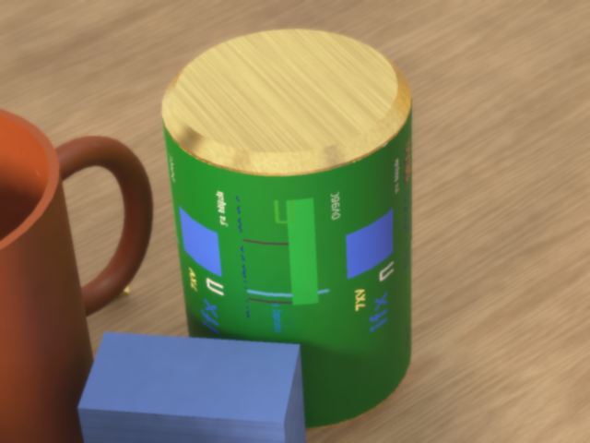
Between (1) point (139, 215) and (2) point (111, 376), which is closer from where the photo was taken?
(2) point (111, 376)

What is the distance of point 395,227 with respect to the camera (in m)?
0.455

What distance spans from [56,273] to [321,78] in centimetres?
9.6

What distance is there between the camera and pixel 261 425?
0.434 meters

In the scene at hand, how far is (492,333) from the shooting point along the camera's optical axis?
522 mm

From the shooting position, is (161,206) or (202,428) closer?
(202,428)

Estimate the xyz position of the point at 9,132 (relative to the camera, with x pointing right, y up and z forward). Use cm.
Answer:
(-8.8, 2.7, 46.8)

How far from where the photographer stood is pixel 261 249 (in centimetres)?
43.9

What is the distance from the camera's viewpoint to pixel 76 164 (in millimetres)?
472

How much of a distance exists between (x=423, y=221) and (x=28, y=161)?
16.7cm

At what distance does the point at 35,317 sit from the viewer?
17.22 inches

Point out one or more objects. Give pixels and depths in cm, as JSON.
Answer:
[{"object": "mug", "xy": [50, 277], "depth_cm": 43.9}]

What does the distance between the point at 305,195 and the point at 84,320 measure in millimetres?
92

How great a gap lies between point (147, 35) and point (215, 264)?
25.8 centimetres

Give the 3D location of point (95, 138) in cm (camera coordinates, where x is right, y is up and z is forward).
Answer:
(-6.3, 2.6, 47.8)

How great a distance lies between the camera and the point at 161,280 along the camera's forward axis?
1.812 feet

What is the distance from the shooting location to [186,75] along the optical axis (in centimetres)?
45.6

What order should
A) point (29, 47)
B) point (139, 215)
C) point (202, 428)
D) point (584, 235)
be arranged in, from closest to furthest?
point (202, 428)
point (139, 215)
point (584, 235)
point (29, 47)
